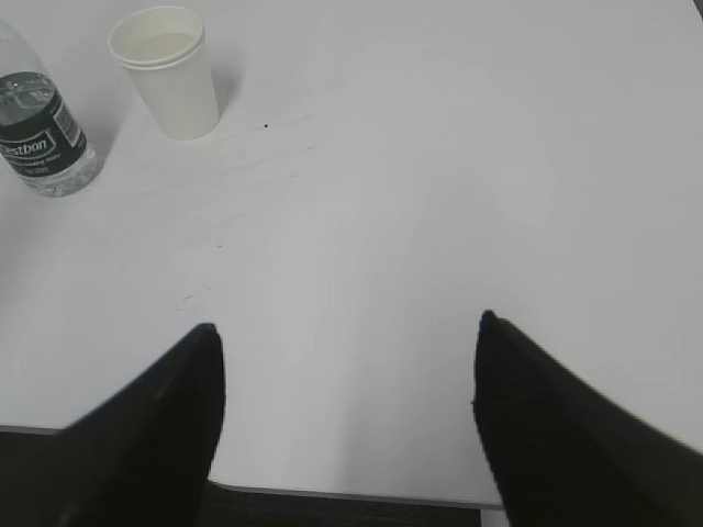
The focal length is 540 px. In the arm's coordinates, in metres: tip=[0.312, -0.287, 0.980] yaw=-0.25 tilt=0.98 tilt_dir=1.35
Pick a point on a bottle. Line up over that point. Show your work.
Bottle: at (45, 145)
Going straight down, the gripper lands at: (356, 491)
Gap right in the picture ≈ -0.218 m
Gap up in the picture ≈ 0.227 m
Picture right, in the arm's axes = (cos(yaw), sin(yaw)) = (cos(-0.25), sin(-0.25)) = (0.969, -0.247)
Picture up, in the arm's axes = (-sin(yaw), cos(yaw)) = (0.247, 0.969)
Move = gap right · picture right + gap up · picture up = -0.218 · (0.969, -0.247) + 0.227 · (0.247, 0.969) = (-0.155, 0.274) m
Goal = tip + move = (0.312, -0.287) + (-0.155, 0.274) = (0.157, -0.013) m
Distance to move = √((-0.155)² + 0.274²) = 0.315 m
Lined up before moving (within 0.02 m)? 0.315 ≥ 0.02, so no
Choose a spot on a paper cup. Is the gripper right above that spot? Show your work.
Paper cup: at (157, 43)
Going straight down, the gripper lands at: (356, 491)
Gap right in the picture ≈ -0.152 m
Gap up in the picture ≈ 0.324 m
Picture right, in the arm's axes = (cos(yaw), sin(yaw)) = (cos(-0.25), sin(-0.25)) = (0.969, -0.247)
Picture up, in the arm's axes = (-sin(yaw), cos(yaw)) = (0.247, 0.969)
Move = gap right · picture right + gap up · picture up = -0.152 · (0.969, -0.247) + 0.324 · (0.247, 0.969) = (-0.067, 0.352) m
Goal = tip + move = (0.312, -0.287) + (-0.067, 0.352) = (0.245, 0.065) m
Distance to move = √((-0.067)² + 0.352²) = 0.358 m
Lined up (within 0.02 m)? 0.358 ≥ 0.02, so no
